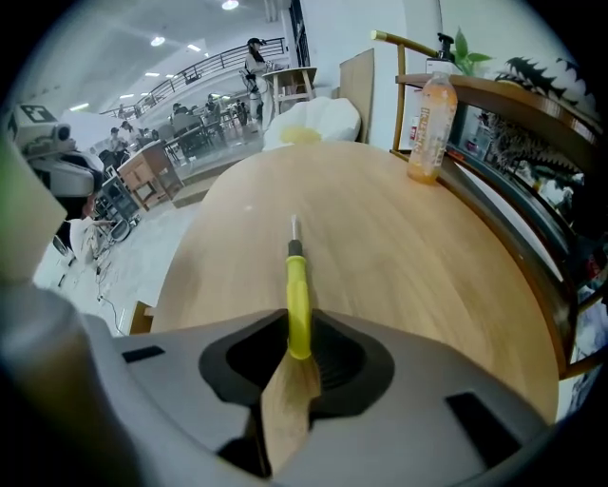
Query: How much distance separates the camera from the spot at column 173, row 227? Reply in plain English.
Result: In this image, the depth of the spot at column 173, row 227 is roughly 107.5 cm.
Query: Estimate the real-world distance between the yellow-handled screwdriver at pixel column 299, row 290 and the spot at column 306, row 219. Reply in plain English.
Result: Taking depth into account, the yellow-handled screwdriver at pixel column 299, row 290 and the spot at column 306, row 219 are 10.0 cm apart.
Query: Need to know the nearer one: the spot at column 264, row 298 or the spot at column 221, row 187. Reply in plain English.
Result: Of the two, the spot at column 264, row 298 and the spot at column 221, row 187, the one nearest the camera is the spot at column 264, row 298.
Query: What's the camera's distance to the round wooden table at pixel column 408, row 267? Reply in plain English.
Result: In this image, the depth of the round wooden table at pixel column 408, row 267 is roughly 12.5 cm.
Query: Which of the spot at column 176, row 165 or the yellow-handled screwdriver at pixel column 299, row 290 is the shorter distance from the camera? Reply in plain English.
Result: Comparing the spot at column 176, row 165 and the yellow-handled screwdriver at pixel column 299, row 290, the smaller distance from the camera belongs to the yellow-handled screwdriver at pixel column 299, row 290.
